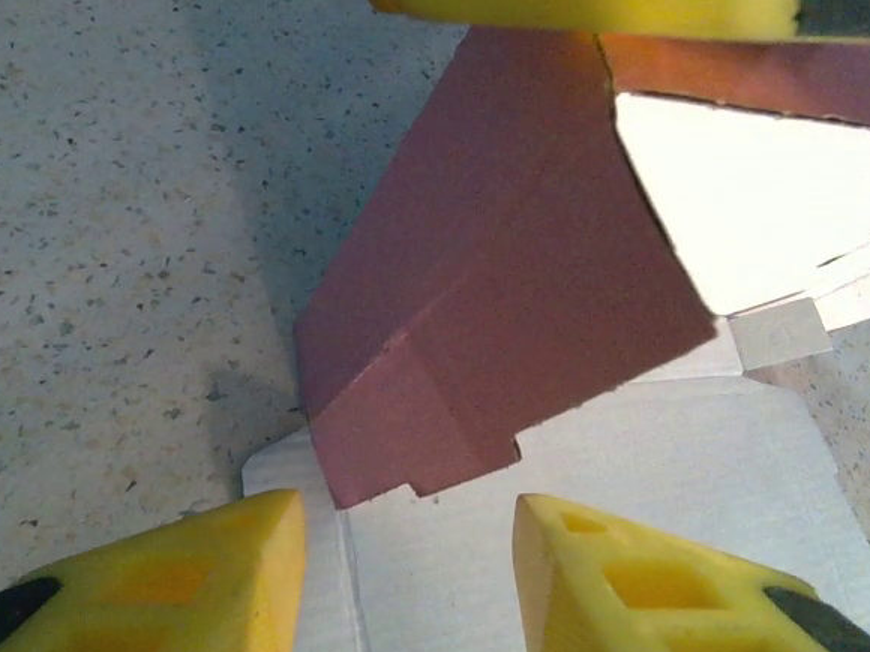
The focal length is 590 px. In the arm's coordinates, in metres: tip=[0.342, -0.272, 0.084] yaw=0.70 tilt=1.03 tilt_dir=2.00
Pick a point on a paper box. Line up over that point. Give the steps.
Paper box: at (506, 284)
Where the gripper would land: (298, 563)
Gap right in the image: about -0.001 m
Gap up in the image: about 0.027 m
Image right, in the arm's axes = (cos(yaw), sin(yaw)) = (cos(0.70), sin(0.70)) = (0.765, 0.644)
Image up, in the arm's axes = (-sin(yaw), cos(yaw)) = (-0.644, 0.765)
Move = gap right * image right + gap up * image up = -0.001 * (0.765, 0.644) + 0.027 * (-0.644, 0.765) = (-0.018, 0.020) m
New position = tip + move = (0.342, -0.272) + (-0.018, 0.020) = (0.324, -0.252) m
Length of the move = sqrt((-0.018)^2 + 0.020^2) = 0.027 m
Lined up already (within 0.02 m)? 0.027 >= 0.02, so no
